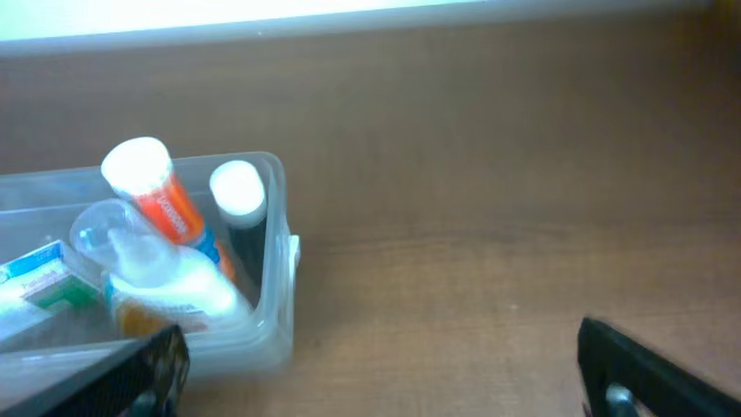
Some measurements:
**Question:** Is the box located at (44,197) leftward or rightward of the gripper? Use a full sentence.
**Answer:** Horizontally, the box located at (44,197) is offset from the gripper to the left.

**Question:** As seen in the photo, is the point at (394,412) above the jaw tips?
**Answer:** Nope.

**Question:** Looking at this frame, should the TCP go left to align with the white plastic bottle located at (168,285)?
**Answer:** Yep.

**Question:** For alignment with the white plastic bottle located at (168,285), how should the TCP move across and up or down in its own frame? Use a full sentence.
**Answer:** To center the white plastic bottle located at (168,285) on the tool axis, the gripper moves 4.3in left and 2.1in down.

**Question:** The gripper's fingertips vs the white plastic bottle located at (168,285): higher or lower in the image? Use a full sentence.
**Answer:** In the image, the gripper's fingertips appear lower than the white plastic bottle located at (168,285).

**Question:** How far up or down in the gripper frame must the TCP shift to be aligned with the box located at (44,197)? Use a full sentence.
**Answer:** The TCP, moving up or down in the end effector's frame to center on the box located at (44,197), needs to go 1.4in down.

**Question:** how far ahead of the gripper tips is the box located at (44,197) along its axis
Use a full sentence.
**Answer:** Counting only the direction the gripper points, the box located at (44,197) is ahead of the jaw tips by 7.0in.

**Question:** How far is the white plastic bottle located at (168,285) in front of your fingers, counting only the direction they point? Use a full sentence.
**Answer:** The forward distance from the fingertips along the gripper's axis to the white plastic bottle located at (168,285) is 3.8in.

